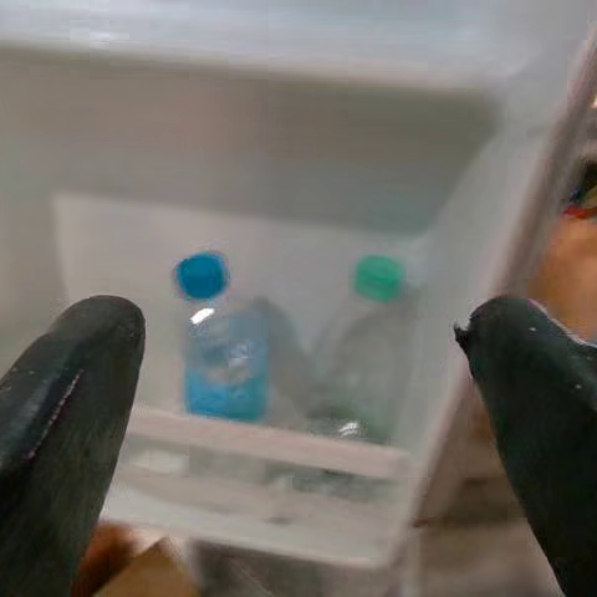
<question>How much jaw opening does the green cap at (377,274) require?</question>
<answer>roughly 1.0 inches</answer>
